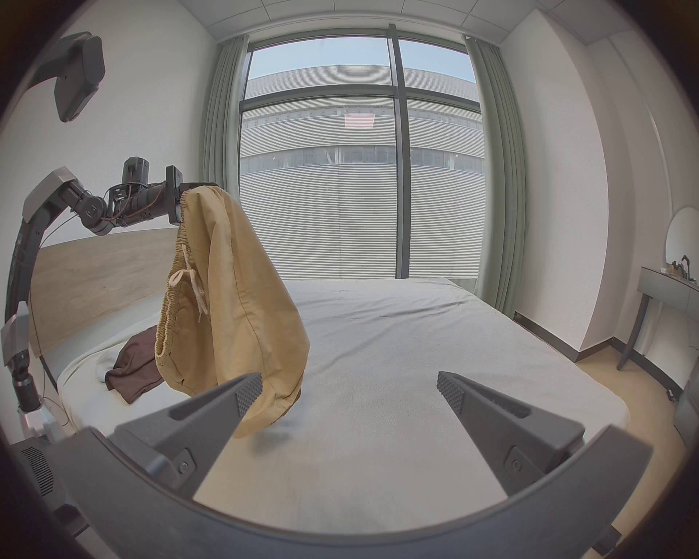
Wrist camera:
1. Is the spot at [380, 218] nearer the camera than the spot at [327, 397] is?
no
2. Is the spot at [267, 210] nearer the camera than the spot at [321, 416] is?
no
3. Please give distance of the spot at [380, 218] from the spot at [461, 165].
It comes to 2.8ft.
4. What's the as-the-crow-flies distance from the spot at [508, 233] to the spot at [321, 416]?
Approximately 5.8ft.
5. Camera-to-spot at [461, 165] range?
The camera is 4.2ft from the spot at [461, 165].
6. how far between the spot at [312, 196] and the spot at [327, 397]
Around 4.8ft.
7. What depth would a depth sensor at the camera report for the spot at [508, 233]?
4.1ft or so.
8. From the camera, how far is the spot at [312, 196]?
Roughly 4.8ft from the viewpoint.
